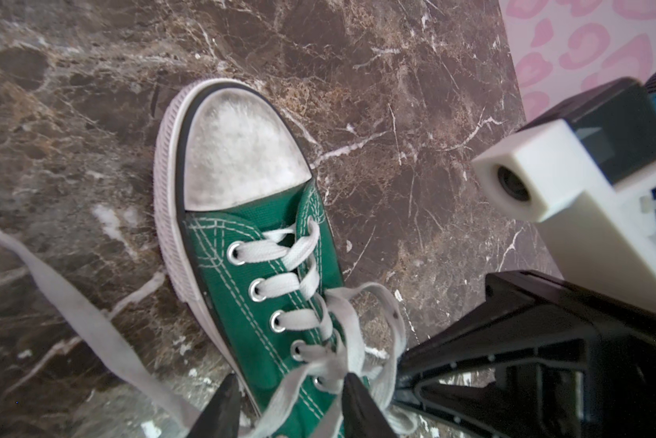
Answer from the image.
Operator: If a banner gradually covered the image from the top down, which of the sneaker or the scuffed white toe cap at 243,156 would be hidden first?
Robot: The scuffed white toe cap.
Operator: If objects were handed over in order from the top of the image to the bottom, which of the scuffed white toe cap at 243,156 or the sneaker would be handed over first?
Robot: The scuffed white toe cap.
